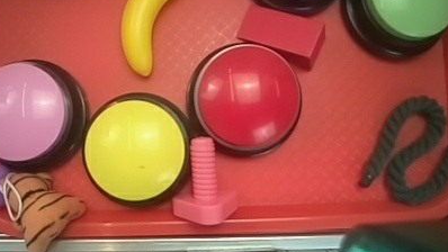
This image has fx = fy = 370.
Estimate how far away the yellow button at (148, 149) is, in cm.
26.1
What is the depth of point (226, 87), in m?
0.265
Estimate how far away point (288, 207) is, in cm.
28.8
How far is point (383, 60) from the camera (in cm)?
29.7
